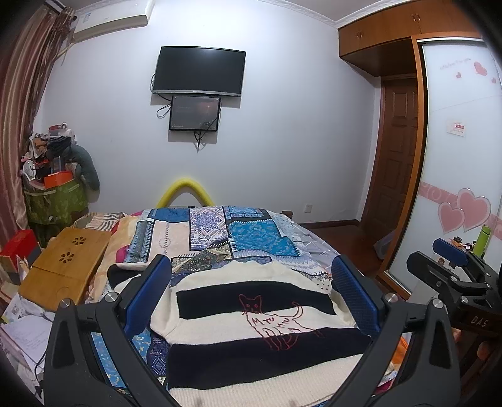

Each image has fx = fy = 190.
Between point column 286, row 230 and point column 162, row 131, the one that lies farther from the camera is point column 162, row 131.
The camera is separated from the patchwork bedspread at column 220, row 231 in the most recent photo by 830 mm.
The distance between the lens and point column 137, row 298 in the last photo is 68 mm.
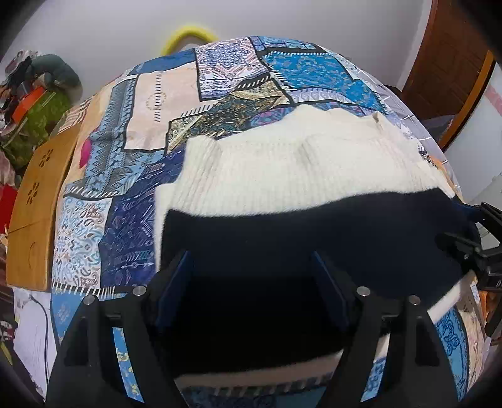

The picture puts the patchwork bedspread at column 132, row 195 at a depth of 204 mm.
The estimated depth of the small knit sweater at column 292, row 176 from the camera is 141 mm.
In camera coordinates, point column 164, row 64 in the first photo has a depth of 1142 mm.
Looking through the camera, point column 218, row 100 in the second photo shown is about 364 mm away.
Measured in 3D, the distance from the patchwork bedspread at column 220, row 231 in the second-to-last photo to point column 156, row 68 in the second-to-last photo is 1399 mm.
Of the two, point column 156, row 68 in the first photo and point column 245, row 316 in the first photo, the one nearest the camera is point column 245, row 316 in the first photo.
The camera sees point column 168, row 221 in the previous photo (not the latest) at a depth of 845 mm.
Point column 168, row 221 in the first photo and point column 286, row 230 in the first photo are 563 mm apart.
